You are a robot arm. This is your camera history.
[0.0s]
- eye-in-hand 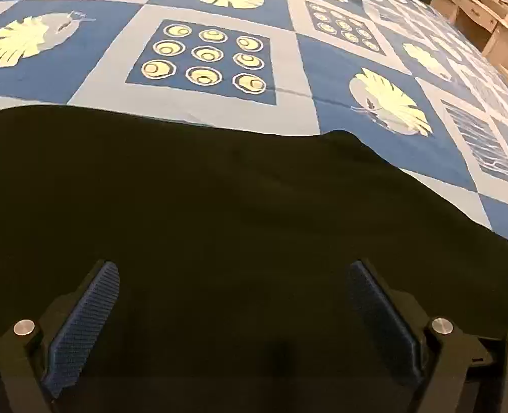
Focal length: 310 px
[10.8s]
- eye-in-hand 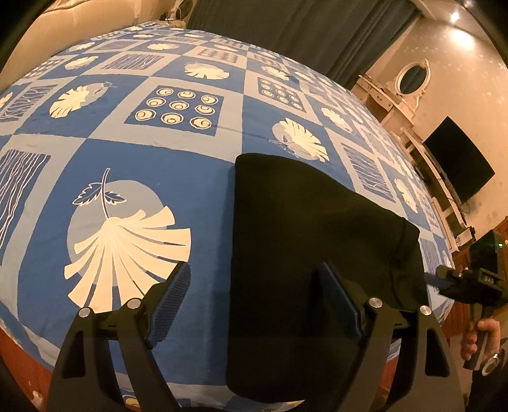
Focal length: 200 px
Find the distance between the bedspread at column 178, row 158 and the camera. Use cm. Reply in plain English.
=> It's 21.5 cm away.
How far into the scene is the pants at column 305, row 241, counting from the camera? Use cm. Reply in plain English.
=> It's 14.7 cm away.
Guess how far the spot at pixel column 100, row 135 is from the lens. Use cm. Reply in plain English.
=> 18.8 cm.
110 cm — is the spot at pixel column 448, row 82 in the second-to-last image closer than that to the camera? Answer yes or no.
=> Yes
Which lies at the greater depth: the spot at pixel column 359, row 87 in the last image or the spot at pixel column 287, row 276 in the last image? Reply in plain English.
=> I think the spot at pixel column 359, row 87 in the last image.
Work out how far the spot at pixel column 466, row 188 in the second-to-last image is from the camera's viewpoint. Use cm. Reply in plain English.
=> About 30.7 cm.
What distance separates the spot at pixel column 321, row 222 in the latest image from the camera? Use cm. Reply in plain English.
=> Estimated at 16.0 cm.
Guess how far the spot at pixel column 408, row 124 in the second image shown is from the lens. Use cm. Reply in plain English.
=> Its depth is about 164.6 cm.
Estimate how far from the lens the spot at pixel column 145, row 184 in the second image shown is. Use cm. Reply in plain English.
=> Its depth is about 17.9 cm.
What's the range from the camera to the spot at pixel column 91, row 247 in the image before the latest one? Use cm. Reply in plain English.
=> It's roughly 13.8 cm from the lens.
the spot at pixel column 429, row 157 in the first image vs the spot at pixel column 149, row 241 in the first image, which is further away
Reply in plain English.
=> The spot at pixel column 429, row 157 in the first image, by depth.
